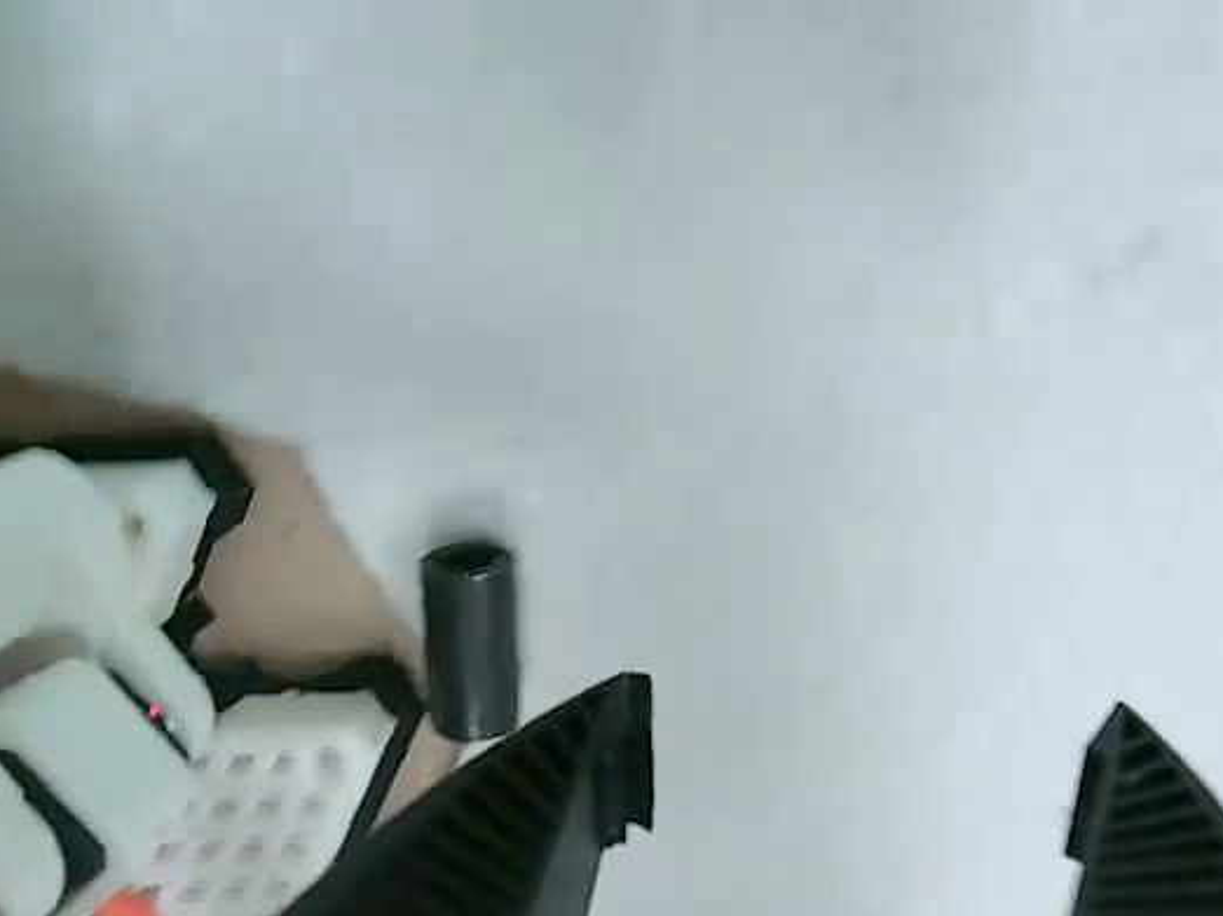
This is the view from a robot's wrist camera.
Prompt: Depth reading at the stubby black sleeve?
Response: 0.191 meters

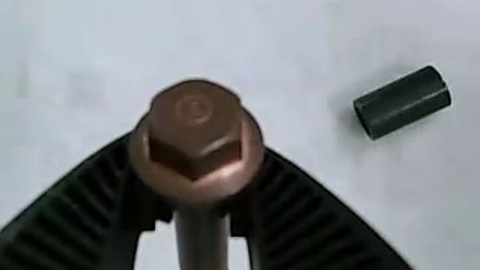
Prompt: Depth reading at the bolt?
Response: 0.111 meters

